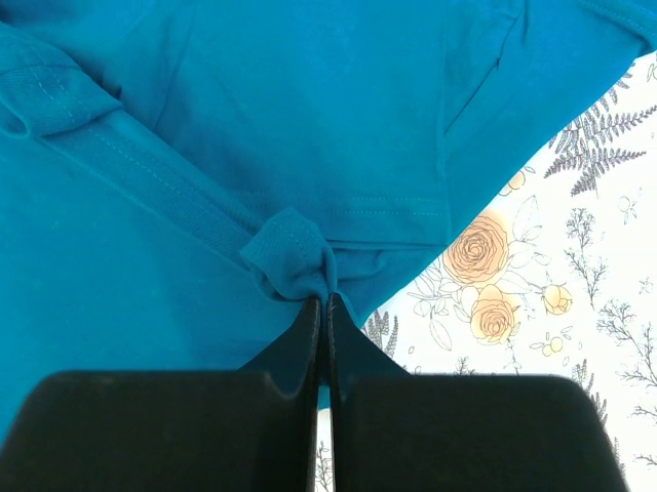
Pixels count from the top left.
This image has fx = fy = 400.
(1) distance camera point x=370, y=21
Use centimeters. Roughly is fine. Spell it out.
Solution: Nineteen centimetres.
(2) Point x=569, y=127 and point x=241, y=308: which of them is farther from the lens?
Solution: Point x=569, y=127.
(3) i need the depth for point x=368, y=62
Use centimeters. Roughly is fine. Spell it out.
Solution: Nineteen centimetres.
(4) So how far away from us is point x=562, y=244 in this picture? Use centimeters. Roughly is fine. Spell it out.
Solution: Twenty-two centimetres.
(5) how about point x=32, y=306, is it farther than 10 centimetres from the camera
(yes/no)
Solution: Yes.
(6) Please tell me the depth of point x=492, y=125 as seen from the camera. Use centimeters. Roughly is fine. Spell it out.
Solution: Twenty centimetres.
